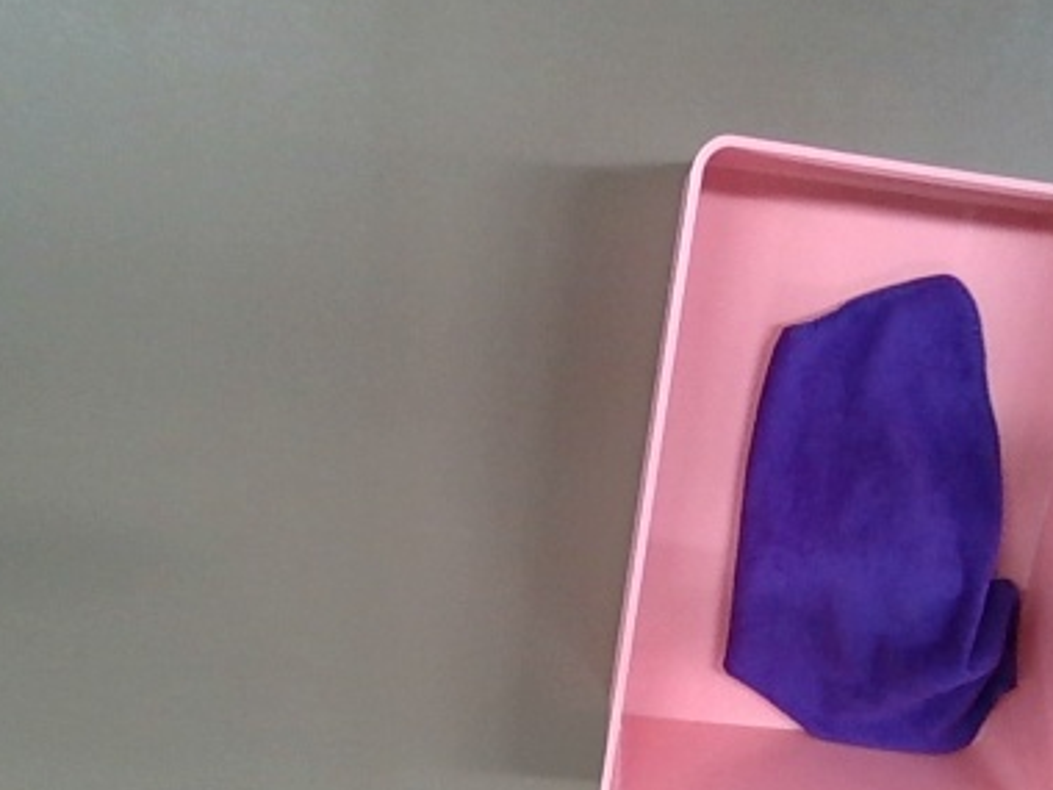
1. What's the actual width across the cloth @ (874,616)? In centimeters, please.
13.4
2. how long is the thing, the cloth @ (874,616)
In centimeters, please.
25.4
